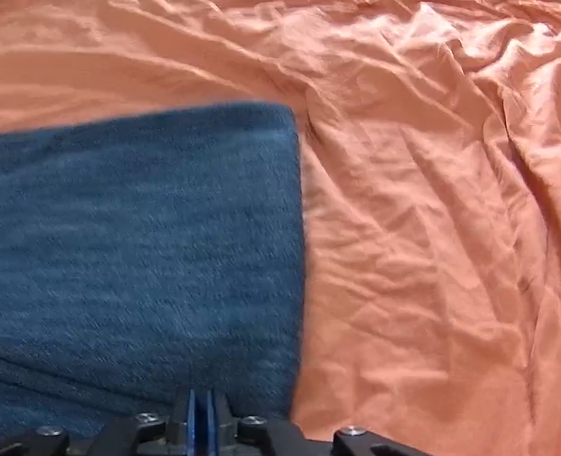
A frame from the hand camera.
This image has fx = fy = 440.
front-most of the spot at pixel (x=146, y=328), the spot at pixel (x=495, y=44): spot at pixel (x=146, y=328)
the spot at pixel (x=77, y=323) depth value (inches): 7
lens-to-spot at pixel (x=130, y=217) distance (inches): 9
